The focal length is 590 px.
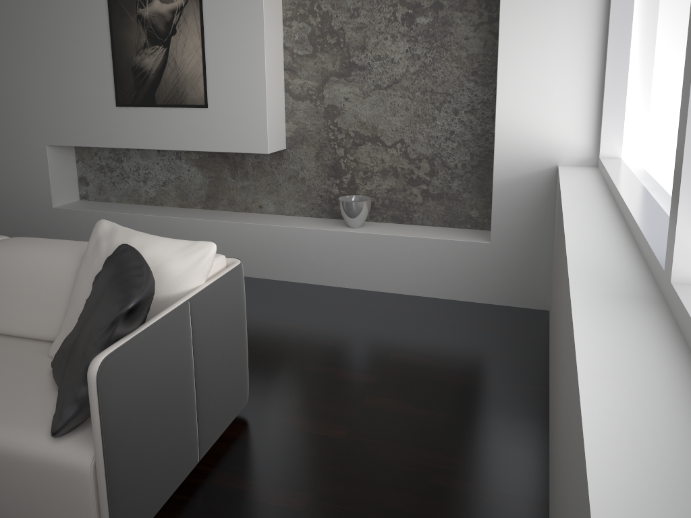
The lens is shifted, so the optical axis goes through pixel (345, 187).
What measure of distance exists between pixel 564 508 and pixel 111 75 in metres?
3.93

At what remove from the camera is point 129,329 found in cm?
171

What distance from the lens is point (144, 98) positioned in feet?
13.6

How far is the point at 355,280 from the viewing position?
3884 mm

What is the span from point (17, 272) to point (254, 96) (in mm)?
1903

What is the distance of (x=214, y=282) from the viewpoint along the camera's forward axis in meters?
2.13

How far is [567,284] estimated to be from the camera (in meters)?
1.56

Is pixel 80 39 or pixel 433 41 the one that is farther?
pixel 80 39

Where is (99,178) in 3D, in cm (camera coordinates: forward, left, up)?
(475, 197, 7)

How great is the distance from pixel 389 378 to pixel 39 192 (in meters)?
3.29

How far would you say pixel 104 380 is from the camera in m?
1.57

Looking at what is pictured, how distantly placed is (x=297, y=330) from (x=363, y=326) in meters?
0.37

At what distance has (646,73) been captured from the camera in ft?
10.3

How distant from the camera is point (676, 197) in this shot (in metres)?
1.32

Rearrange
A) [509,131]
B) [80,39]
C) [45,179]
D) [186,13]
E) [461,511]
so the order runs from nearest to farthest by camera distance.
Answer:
[461,511], [509,131], [186,13], [80,39], [45,179]

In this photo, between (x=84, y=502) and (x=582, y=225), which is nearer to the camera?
(x=84, y=502)

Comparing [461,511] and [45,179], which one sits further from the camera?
[45,179]

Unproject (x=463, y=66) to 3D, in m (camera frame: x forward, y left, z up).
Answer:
(3.69, -0.73, 0.75)

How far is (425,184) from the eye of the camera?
3.90 meters

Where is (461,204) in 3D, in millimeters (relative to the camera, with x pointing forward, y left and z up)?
(3851, -755, -110)

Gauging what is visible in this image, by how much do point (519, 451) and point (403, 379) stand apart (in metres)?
0.66

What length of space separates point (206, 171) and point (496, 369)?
8.41ft

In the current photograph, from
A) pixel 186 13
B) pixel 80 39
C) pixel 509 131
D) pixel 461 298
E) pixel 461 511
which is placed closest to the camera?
pixel 461 511
